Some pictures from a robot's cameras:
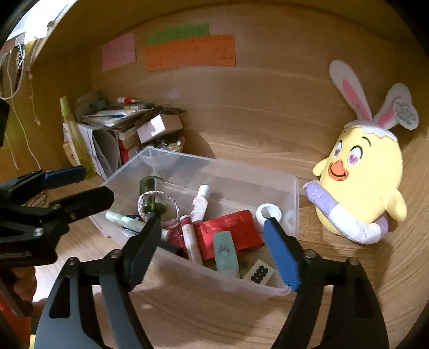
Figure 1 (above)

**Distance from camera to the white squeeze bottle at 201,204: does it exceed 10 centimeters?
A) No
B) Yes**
B

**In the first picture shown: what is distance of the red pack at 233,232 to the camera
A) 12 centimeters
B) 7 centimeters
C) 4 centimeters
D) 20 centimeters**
D

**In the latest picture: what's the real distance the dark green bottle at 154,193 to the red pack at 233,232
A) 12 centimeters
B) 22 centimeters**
A

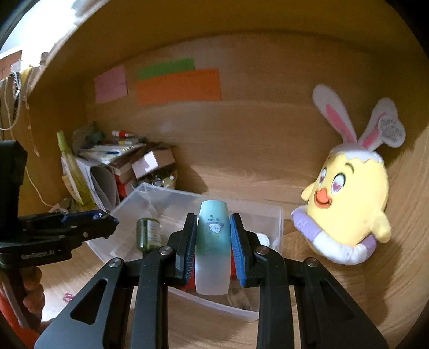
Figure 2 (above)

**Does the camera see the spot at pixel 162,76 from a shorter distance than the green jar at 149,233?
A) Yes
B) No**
B

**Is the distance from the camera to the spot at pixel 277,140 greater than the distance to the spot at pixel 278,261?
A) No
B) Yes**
B

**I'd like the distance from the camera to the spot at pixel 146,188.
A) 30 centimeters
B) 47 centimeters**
A

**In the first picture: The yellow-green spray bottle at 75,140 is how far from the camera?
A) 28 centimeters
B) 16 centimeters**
A

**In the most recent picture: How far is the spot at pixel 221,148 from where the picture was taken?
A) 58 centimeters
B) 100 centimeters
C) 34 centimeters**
C

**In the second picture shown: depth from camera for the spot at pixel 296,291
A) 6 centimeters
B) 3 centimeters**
A

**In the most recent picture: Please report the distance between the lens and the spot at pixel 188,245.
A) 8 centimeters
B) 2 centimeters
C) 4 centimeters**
A

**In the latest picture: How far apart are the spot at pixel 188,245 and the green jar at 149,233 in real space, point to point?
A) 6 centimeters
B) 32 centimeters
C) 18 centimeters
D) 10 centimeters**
C

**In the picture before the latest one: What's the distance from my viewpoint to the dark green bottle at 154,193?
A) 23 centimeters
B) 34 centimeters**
A

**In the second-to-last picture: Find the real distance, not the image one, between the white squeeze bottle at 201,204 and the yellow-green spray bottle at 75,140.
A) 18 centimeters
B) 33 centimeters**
B

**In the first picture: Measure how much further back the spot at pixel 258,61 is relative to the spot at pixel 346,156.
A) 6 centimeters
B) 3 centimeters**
A

